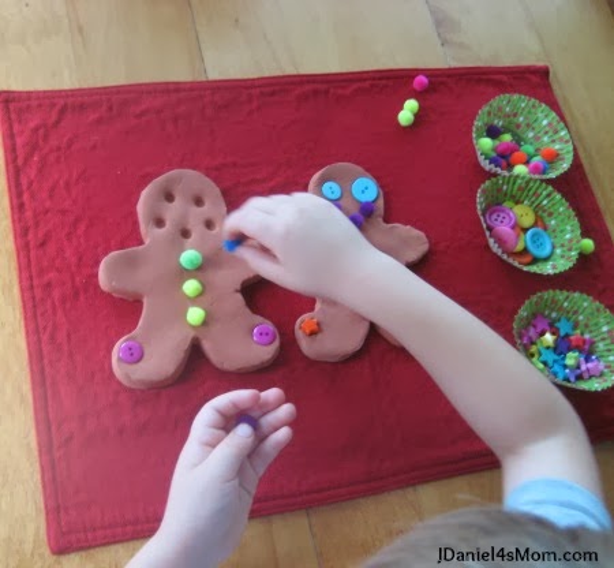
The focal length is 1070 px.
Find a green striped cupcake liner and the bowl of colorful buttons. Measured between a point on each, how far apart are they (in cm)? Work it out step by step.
Green striped cupcake liner: pixel (545, 210), depth ≈ 71.7 cm
Bowl of colorful buttons: pixel (531, 225), depth ≈ 71.1 cm
Difference across the image ≈ 1.5 cm
Depth difference = 71.7 - 71.1 = 0.6 cm
Distance = √(difference across the image² + depth difference²) = √(1.5² + 0.6²) = 1.6 cm
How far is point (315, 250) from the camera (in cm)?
57.0
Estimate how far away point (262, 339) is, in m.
0.64
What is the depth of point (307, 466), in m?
0.64
